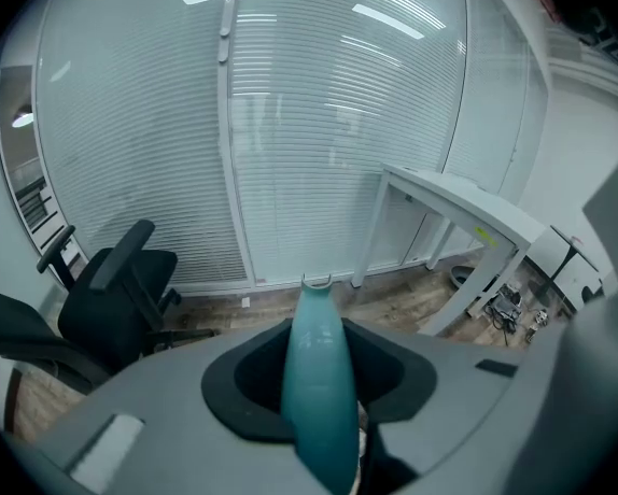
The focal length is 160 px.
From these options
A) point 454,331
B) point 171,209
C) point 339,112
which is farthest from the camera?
point 454,331

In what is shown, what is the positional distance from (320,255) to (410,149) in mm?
740

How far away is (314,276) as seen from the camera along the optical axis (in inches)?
40.94

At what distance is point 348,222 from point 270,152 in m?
0.504

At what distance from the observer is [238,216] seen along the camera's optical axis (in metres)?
0.653

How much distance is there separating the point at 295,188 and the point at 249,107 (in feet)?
1.155

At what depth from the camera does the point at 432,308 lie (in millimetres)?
925

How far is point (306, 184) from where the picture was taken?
25.69 inches

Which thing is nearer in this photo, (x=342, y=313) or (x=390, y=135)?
(x=390, y=135)

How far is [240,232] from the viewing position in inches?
27.71

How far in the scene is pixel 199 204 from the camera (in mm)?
588

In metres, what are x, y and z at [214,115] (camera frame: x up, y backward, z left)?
(0.430, -0.400, 0.314)

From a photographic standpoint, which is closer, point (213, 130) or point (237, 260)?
point (213, 130)

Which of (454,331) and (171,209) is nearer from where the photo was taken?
(171,209)

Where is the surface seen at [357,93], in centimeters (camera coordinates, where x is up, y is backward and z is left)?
(57.4, -44.5, -17.8)

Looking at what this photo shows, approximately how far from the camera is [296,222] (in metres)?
0.759

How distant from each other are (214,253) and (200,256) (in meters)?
0.082

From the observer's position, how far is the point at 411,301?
969 millimetres

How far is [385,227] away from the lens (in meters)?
0.888

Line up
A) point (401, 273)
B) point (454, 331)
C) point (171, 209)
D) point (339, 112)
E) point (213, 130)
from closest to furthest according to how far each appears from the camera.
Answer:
point (213, 130) < point (339, 112) < point (171, 209) < point (454, 331) < point (401, 273)

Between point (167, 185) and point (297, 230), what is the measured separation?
23.63 inches

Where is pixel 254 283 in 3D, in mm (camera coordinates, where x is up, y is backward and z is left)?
(-215, -929, 322)

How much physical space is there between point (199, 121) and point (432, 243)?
1594 millimetres
